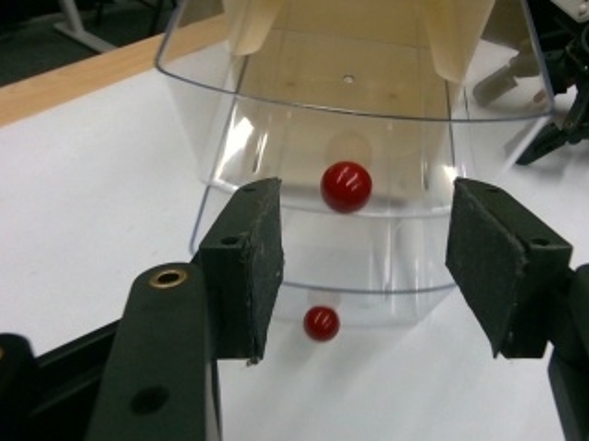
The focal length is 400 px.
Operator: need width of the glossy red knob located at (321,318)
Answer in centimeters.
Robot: 1.6
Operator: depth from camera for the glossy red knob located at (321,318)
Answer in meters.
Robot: 0.181
